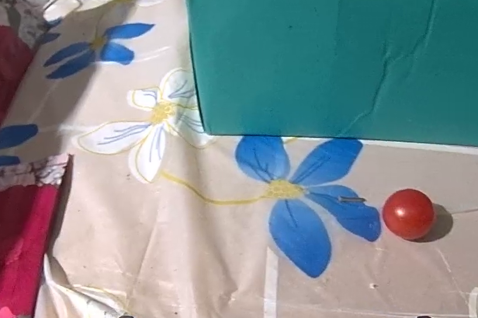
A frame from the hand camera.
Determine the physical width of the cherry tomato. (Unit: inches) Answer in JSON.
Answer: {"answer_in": 1.1}
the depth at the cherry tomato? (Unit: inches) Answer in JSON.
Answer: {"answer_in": 8.3}
